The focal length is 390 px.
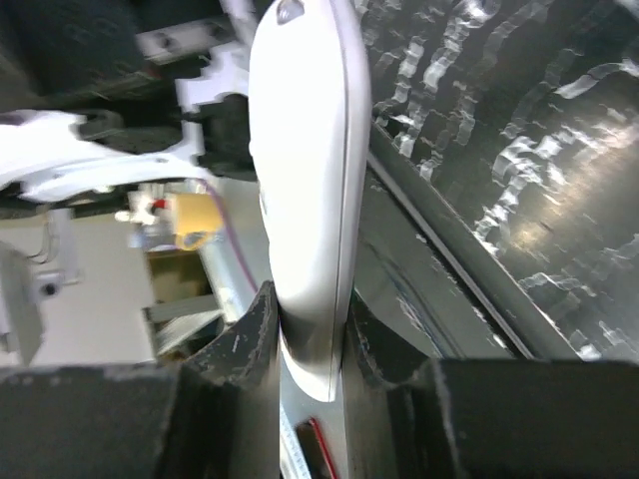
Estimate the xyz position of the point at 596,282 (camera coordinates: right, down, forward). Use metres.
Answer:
(0.177, 0.025, 0.251)

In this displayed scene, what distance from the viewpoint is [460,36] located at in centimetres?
31.2

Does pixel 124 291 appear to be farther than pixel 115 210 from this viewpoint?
Yes

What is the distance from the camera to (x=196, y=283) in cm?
283.8

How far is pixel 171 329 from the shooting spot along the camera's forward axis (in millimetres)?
2280

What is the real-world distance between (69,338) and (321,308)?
2.39 m

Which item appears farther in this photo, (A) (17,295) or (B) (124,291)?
(B) (124,291)

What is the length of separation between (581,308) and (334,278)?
0.25 metres

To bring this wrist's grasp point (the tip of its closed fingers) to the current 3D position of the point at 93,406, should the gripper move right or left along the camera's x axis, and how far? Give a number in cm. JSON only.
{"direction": "left", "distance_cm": 1.7}

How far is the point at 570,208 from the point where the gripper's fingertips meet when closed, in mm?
204

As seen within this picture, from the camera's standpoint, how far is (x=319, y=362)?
0.377 feet

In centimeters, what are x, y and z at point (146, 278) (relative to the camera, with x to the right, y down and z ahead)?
(-110.8, 22.0, 243.6)

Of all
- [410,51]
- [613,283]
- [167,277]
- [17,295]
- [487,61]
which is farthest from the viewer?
[167,277]

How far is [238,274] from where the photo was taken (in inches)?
31.69

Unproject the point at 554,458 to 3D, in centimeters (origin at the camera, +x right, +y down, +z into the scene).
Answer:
(1.8, 1.6, 2.9)

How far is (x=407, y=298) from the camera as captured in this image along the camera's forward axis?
395 millimetres

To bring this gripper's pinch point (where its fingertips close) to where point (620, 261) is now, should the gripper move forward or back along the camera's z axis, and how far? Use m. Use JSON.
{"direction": "forward", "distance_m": 0.089}

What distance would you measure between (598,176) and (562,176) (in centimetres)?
2.2

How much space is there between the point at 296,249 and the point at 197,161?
1.067 feet

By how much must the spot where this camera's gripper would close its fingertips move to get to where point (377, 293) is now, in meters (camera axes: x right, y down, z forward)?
(0.062, 0.036, 0.284)

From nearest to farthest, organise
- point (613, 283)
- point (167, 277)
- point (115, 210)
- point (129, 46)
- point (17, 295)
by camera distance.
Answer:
point (129, 46), point (613, 283), point (17, 295), point (115, 210), point (167, 277)

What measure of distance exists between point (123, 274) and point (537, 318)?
8.283 feet

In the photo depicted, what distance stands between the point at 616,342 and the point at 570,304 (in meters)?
0.03

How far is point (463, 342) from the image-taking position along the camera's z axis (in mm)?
345

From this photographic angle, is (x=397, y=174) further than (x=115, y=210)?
No

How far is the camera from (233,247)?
814mm

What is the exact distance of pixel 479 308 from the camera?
32.9 centimetres
